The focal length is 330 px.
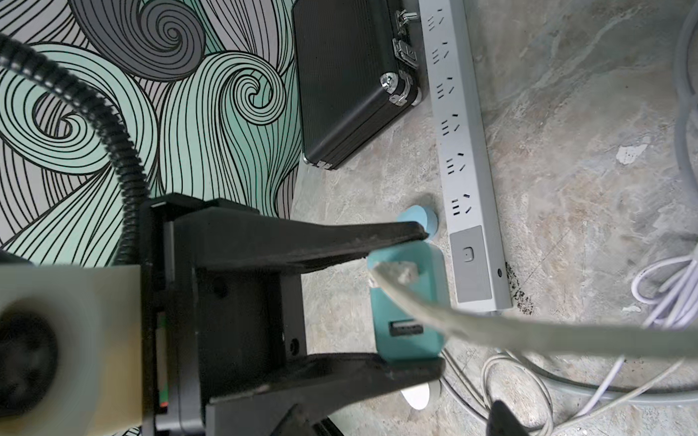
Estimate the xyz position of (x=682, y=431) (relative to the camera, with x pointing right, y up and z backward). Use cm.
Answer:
(22.7, -13.6, -19.6)

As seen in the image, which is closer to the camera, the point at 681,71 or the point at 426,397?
the point at 681,71

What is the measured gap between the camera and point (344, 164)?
55.0 cm

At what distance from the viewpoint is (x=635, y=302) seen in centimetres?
22.5

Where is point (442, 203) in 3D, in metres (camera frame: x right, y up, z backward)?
(0.111, 0.016, -0.381)

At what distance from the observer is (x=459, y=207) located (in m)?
0.332

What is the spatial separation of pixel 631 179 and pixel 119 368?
12.72 inches

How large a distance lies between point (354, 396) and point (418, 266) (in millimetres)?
48

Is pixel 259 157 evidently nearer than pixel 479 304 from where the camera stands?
No

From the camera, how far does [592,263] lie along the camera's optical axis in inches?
9.89

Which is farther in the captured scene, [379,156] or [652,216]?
[379,156]

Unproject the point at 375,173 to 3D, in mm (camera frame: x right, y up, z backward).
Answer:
(42, 60, -487)

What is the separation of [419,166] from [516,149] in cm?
12.9

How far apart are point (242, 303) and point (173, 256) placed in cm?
3.3

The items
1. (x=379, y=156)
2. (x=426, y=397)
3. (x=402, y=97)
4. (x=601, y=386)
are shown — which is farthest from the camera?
(x=379, y=156)

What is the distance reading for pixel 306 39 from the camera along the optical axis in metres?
0.567

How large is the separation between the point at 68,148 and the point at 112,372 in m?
0.554

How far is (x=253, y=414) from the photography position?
115 mm

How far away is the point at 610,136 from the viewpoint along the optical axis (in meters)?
0.251

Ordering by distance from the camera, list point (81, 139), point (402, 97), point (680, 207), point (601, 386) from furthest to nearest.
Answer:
point (81, 139) > point (402, 97) > point (601, 386) > point (680, 207)

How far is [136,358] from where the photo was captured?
0.385ft

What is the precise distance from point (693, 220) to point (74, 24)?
0.736 meters

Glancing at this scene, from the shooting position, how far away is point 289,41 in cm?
68.4
